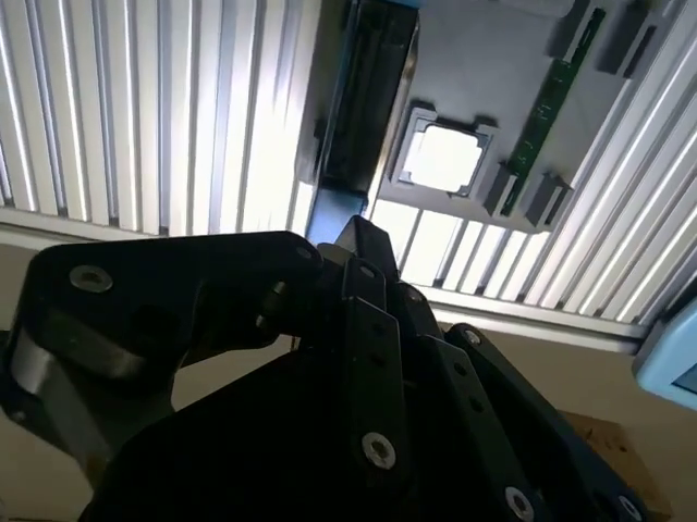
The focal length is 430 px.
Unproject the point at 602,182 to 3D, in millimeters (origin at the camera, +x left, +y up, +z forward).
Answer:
(-198, 61, 332)

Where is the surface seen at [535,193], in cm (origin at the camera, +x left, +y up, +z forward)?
(-13.9, 5.0, 31.8)

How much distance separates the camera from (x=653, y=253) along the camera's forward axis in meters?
0.366

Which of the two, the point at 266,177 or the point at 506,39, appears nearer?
the point at 506,39

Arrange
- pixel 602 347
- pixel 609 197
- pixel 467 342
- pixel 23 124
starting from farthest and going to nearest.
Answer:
pixel 602 347 > pixel 609 197 > pixel 23 124 > pixel 467 342

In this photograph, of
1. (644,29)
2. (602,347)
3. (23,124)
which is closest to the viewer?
(644,29)

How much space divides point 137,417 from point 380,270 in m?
0.079

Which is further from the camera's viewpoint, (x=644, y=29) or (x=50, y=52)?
(x=50, y=52)

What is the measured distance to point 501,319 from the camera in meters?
0.398

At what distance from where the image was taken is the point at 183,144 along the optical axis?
314 mm

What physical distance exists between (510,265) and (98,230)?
1.137ft

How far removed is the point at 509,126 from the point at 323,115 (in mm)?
129

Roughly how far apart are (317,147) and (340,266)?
20.3 centimetres

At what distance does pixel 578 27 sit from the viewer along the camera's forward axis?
0.250m

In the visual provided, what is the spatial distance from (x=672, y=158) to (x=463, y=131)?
169 millimetres

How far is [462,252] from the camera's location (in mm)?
363

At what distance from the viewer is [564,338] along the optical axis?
16.07 inches

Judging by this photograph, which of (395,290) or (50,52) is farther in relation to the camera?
(50,52)

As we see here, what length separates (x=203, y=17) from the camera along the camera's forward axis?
0.890 ft

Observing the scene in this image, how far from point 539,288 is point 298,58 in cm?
27.8

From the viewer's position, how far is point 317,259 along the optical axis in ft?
0.359

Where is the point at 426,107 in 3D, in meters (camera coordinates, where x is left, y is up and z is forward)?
(-0.053, 0.104, 0.291)

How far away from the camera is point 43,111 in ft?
0.987
